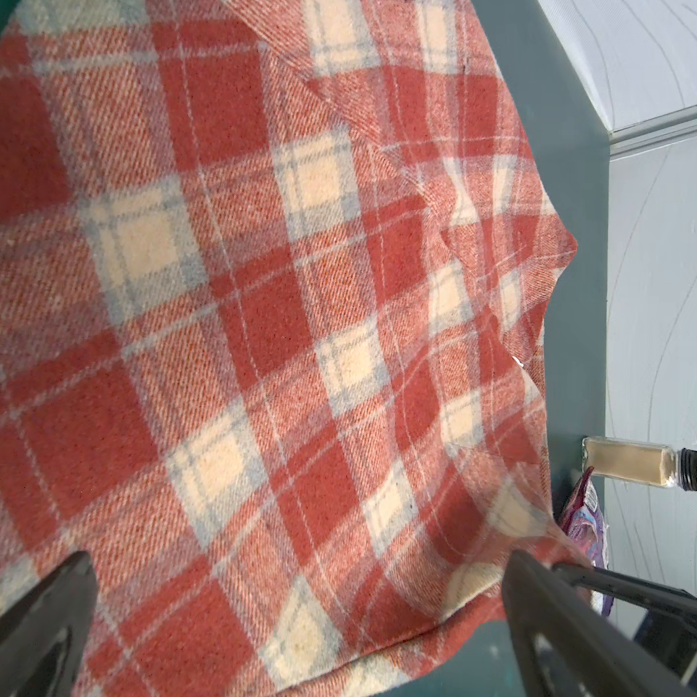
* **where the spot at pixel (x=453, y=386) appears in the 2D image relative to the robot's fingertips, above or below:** above
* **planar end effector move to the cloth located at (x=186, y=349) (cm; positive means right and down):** [-4.3, -1.3]
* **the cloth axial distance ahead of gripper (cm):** 8.7
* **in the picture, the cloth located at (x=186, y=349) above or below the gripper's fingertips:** above
